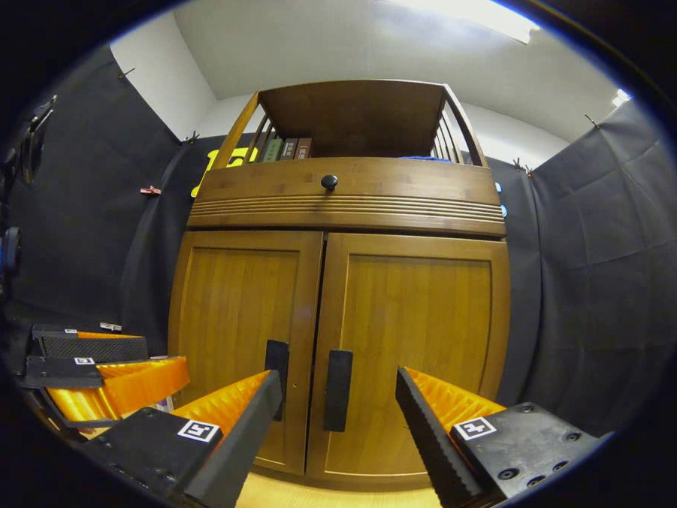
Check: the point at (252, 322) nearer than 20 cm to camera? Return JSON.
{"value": false}

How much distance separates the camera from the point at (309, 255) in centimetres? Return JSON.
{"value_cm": 33.9}

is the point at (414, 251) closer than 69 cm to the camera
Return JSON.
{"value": true}

